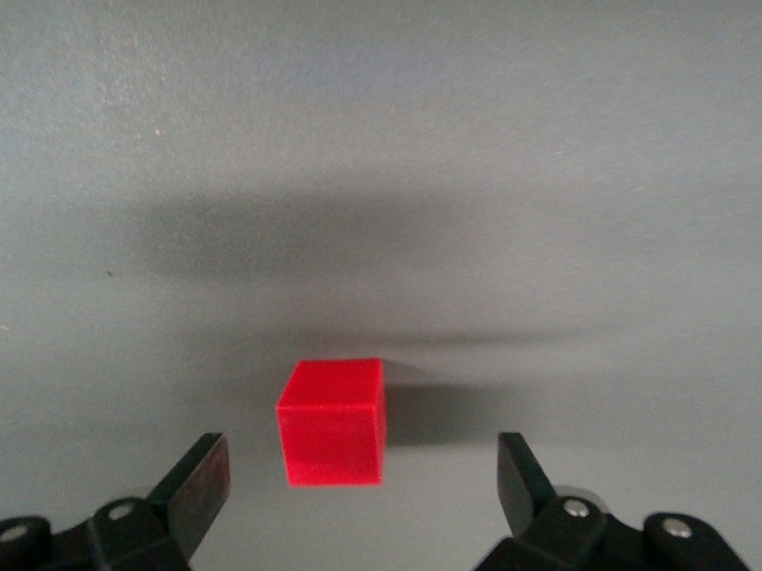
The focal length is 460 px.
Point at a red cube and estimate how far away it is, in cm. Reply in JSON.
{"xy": [331, 411], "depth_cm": 15.8}
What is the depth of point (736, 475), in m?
0.203
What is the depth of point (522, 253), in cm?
17.6
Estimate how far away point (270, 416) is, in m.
0.202
